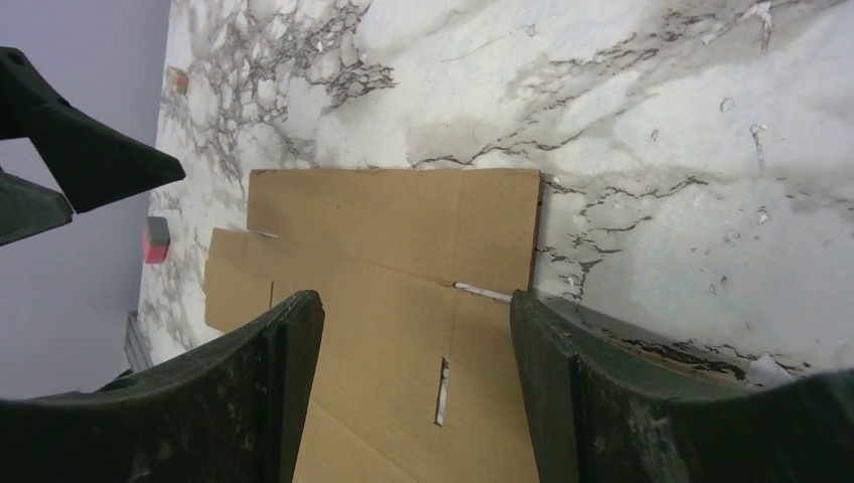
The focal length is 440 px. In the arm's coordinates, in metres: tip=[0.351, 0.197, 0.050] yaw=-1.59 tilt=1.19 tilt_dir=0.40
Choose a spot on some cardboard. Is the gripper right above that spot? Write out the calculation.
Cardboard: at (390, 233)
Going straight down, the gripper lands at: (481, 299)
Error right in the image ≈ -0.057 m
Error up in the image ≈ 0.034 m
Image right, in the arm's axes = (cos(yaw), sin(yaw)) = (cos(-1.59), sin(-1.59)) = (-0.019, -1.000)
Image up, in the arm's axes = (-sin(yaw), cos(yaw)) = (1.000, -0.019)
Move = error right × image right + error up × image up = -0.057 × (-0.019, -1.000) + 0.034 × (1.000, -0.019) = (0.035, 0.056) m
Goal = tip + move = (0.351, 0.197) + (0.035, 0.056) = (0.386, 0.253) m
Length of the move = √(0.035² + 0.056²) = 0.066 m
Lined up (within 0.02 m)? 0.066 ≥ 0.02, so no
